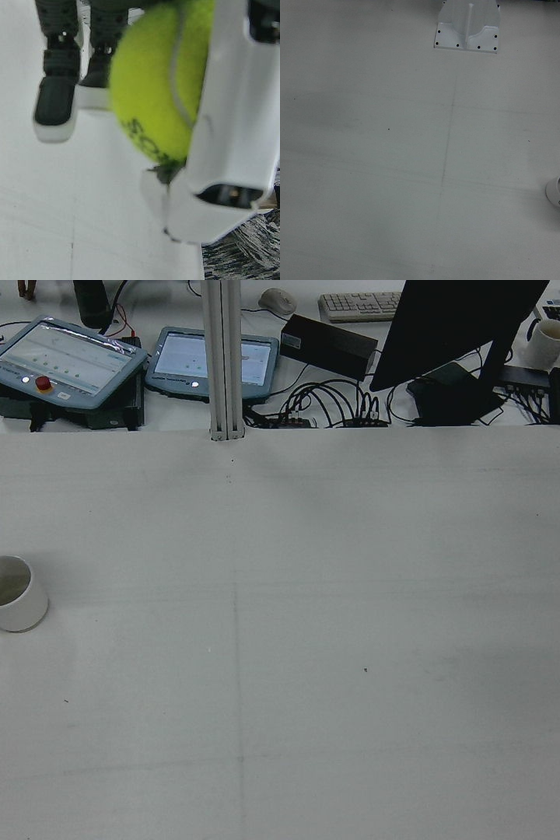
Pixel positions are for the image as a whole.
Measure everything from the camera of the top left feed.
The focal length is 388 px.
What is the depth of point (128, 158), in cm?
82.0
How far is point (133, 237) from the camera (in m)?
0.768
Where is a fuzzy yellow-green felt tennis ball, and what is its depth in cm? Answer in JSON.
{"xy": [180, 81], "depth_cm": 10.2}
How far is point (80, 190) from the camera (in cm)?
57.1
